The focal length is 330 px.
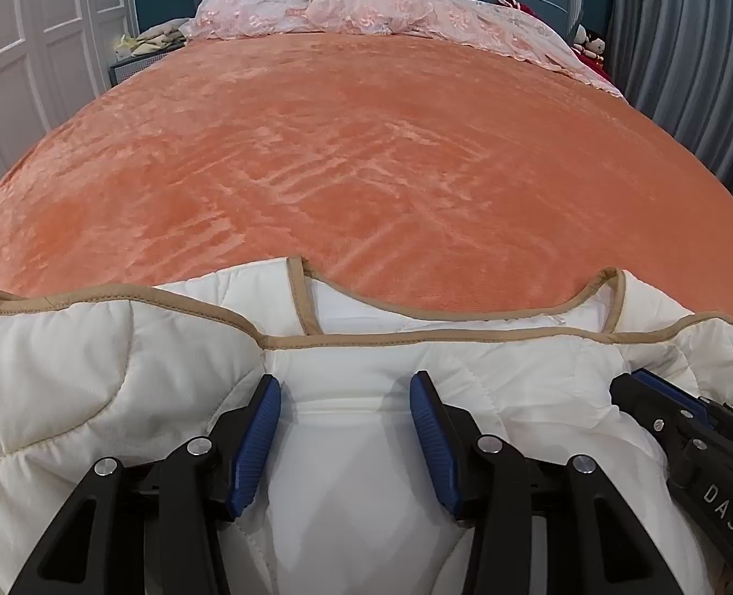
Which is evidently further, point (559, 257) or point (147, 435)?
point (559, 257)

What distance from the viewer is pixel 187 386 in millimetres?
110

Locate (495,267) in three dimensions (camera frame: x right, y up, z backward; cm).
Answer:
(7.3, 1.7, -18.4)

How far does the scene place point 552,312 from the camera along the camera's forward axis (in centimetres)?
16.6

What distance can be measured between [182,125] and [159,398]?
31.6 cm

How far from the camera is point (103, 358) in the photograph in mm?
97

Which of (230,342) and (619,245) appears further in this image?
(619,245)

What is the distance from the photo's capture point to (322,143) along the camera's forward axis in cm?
26.2

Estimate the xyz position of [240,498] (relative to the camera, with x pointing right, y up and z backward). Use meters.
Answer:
(-0.029, -0.047, -0.066)

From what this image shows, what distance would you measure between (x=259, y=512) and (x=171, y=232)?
164 mm

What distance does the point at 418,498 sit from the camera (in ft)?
0.326

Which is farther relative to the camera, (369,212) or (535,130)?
(535,130)

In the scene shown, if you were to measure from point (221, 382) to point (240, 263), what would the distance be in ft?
0.233

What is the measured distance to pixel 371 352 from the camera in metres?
0.140

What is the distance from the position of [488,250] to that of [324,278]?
3.85 inches

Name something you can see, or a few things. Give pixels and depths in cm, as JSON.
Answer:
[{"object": "orange bedspread", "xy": [344, 161], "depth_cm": 24.4}]

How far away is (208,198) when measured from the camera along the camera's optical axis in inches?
8.03

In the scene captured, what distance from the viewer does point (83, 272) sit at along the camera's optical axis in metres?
0.154
